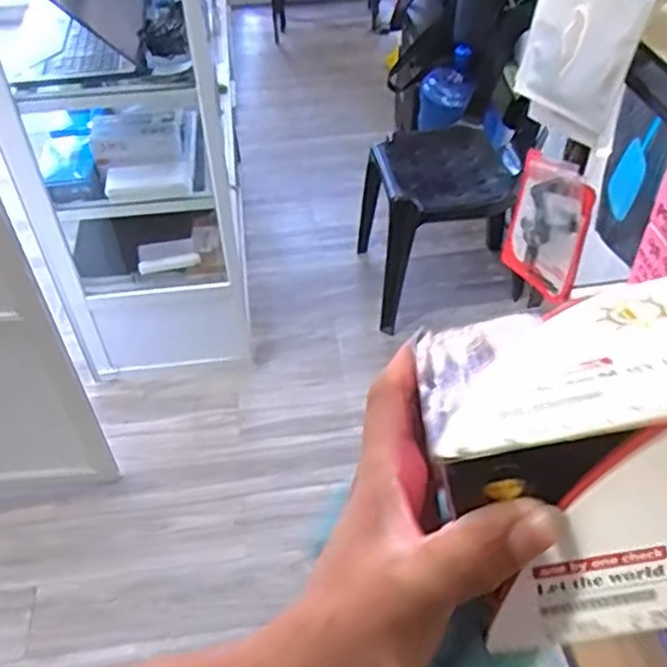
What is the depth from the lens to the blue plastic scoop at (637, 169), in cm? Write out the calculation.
Edge pixels: (656, 116), (615, 221)
True size parallel to the image plane: about 21.0 cm
Size in the image = sqrt((656 - 615)^2 + (221 - 116)^2) = 113 px
Focal length: about 690 px
Depth = focal length * true size / size in the image = 690 * 21.0 / 113 = 128.2 cm
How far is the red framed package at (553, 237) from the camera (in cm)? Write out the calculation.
Edge pixels: (568, 163), (529, 306)
True size parallel to the image plane: about 16.3 cm
Size in the image = sqrt((568 - 529)^2 + (306 - 163)^2) = 148 px
Depth = focal length * true size / size in the image = 690 * 16.3 / 148 = 76.0 cm
